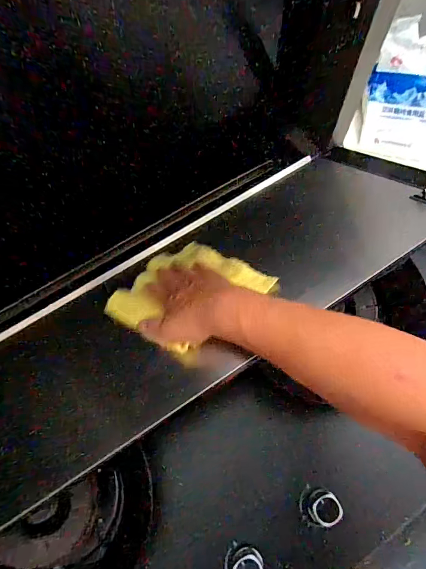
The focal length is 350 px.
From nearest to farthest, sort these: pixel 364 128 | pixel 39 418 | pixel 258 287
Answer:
1. pixel 258 287
2. pixel 39 418
3. pixel 364 128

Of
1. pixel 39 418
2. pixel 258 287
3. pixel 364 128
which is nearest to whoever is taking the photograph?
pixel 258 287

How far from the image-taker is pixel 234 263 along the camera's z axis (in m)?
0.463

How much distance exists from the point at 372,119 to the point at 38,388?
715 millimetres

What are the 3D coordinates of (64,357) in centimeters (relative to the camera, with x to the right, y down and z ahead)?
(-22.2, 11.2, 53.7)

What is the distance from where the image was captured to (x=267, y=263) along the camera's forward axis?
0.573 meters

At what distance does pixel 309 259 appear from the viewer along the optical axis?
1.816 ft

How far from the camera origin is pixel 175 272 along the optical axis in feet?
1.592

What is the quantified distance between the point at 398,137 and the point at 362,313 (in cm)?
37.4

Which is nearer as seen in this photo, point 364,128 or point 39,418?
point 39,418

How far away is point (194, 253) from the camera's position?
514 millimetres

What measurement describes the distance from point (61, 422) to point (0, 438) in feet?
0.248

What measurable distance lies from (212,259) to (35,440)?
358 mm

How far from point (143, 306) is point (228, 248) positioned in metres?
0.193

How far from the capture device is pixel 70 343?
1.775 ft

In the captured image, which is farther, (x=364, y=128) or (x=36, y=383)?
(x=364, y=128)

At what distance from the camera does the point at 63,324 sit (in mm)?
538

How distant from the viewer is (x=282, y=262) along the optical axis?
1.865 ft

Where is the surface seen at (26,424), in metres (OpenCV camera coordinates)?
(-0.263, 0.200, 0.498)

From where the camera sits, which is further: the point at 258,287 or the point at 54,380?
the point at 54,380

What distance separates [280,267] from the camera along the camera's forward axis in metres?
0.569

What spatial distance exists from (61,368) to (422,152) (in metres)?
0.716

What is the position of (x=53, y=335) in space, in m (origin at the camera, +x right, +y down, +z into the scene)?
(-0.234, 0.078, 0.532)
